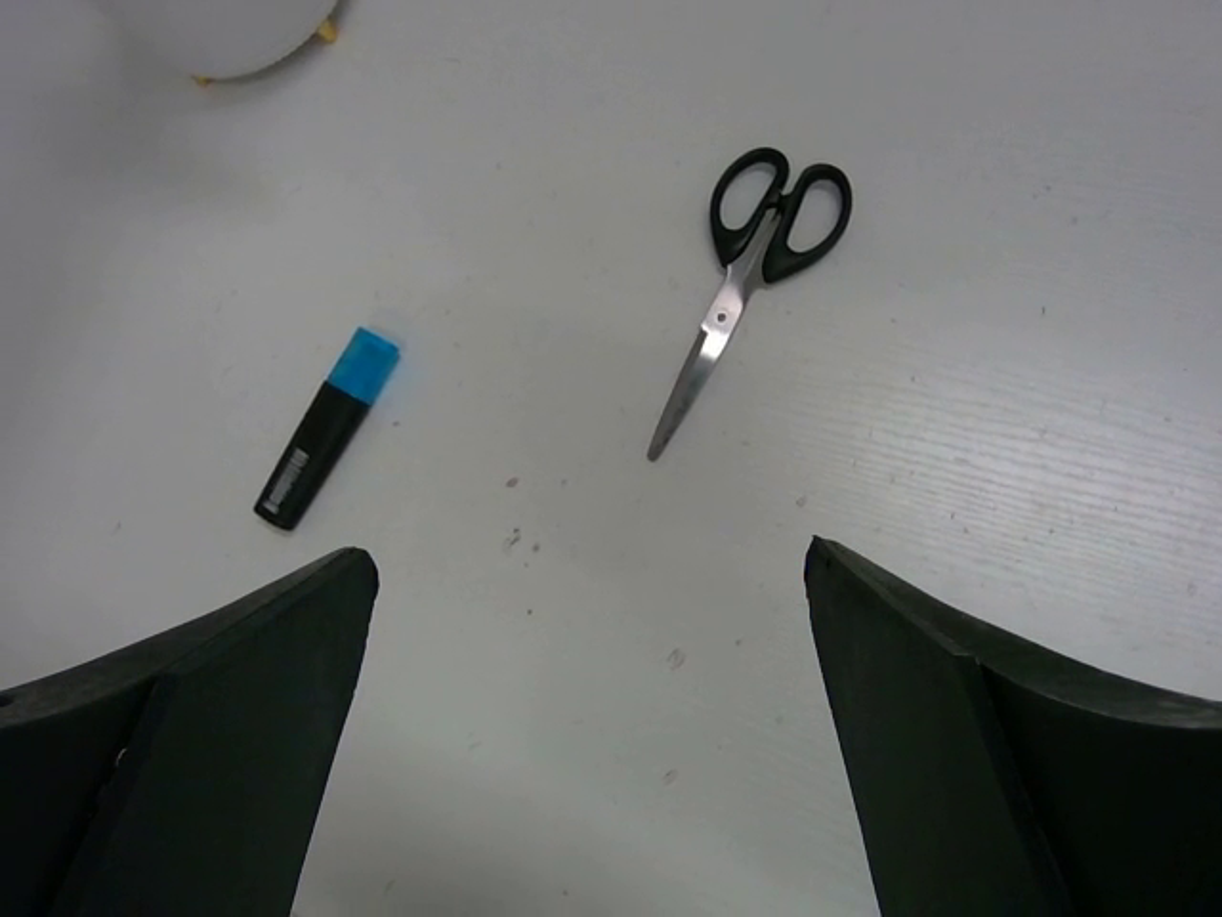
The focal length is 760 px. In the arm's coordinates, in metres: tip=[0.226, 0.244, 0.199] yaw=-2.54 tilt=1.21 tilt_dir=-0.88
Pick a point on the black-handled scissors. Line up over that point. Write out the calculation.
Black-handled scissors: pixel (757, 256)
Spot straight below the gripper: (704, 643)
Gap right in the image ≈ 0.034 m
Gap up in the image ≈ 0.171 m
Image right, in the arm's axes = (cos(yaw), sin(yaw)) = (cos(-2.54), sin(-2.54)) = (-0.824, -0.566)
Image up, in the arm's axes = (-sin(yaw), cos(yaw)) = (0.566, -0.824)
Move = gap right * image right + gap up * image up = 0.034 * (-0.824, -0.566) + 0.171 * (0.566, -0.824) = (0.069, -0.160) m
Goal = tip + move = (0.226, 0.244) + (0.069, -0.160) = (0.295, 0.084) m
Distance to move = sqrt(0.069^2 + (-0.160)^2) = 0.174 m
Lined up before moving (within 0.02 m)? 0.174 >= 0.02, so no
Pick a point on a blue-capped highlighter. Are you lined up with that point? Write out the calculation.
Blue-capped highlighter: pixel (358, 377)
Spot straight below the gripper: (704, 643)
Gap right in the image ≈ -0.161 m
Gap up in the image ≈ 0.128 m
Image right, in the arm's axes = (cos(yaw), sin(yaw)) = (cos(-2.54), sin(-2.54)) = (-0.824, -0.566)
Image up, in the arm's axes = (-sin(yaw), cos(yaw)) = (0.566, -0.824)
Move = gap right * image right + gap up * image up = -0.161 * (-0.824, -0.566) + 0.128 * (0.566, -0.824) = (0.205, -0.014) m
Goal = tip + move = (0.226, 0.244) + (0.205, -0.014) = (0.431, 0.230) m
Distance to move = sqrt(0.205^2 + (-0.014)^2) = 0.205 m
Lined up (within 0.02 m)? 0.205 >= 0.02, so no
